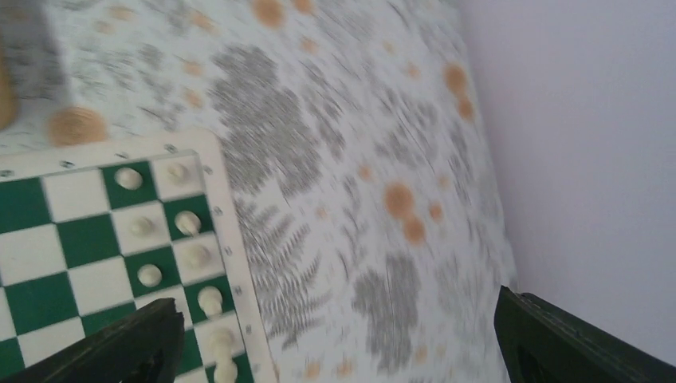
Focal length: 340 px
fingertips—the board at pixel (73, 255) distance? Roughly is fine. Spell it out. Two hundred sixty-five millimetres.
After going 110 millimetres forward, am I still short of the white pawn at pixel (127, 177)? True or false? True.
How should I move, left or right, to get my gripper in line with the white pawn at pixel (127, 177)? Left.
